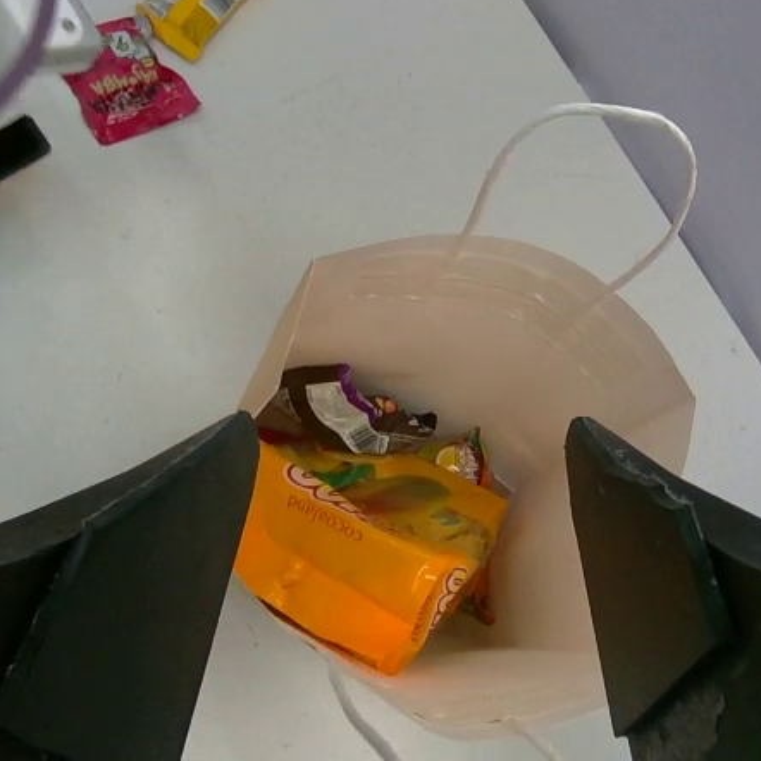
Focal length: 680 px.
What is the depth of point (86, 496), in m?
0.096
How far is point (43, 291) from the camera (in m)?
0.482
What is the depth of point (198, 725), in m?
0.427
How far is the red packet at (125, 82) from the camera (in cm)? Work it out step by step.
Real span ≈ 7.3 cm
Endpoints: (83, 110), (157, 61)
Span in pixels = √((157 − 83)² + (110 − 61)²) = 89 px
Distance from the camera = focal length × real span ÷ span in pixels = 680 × 7.3 ÷ 89 = 55.8 cm
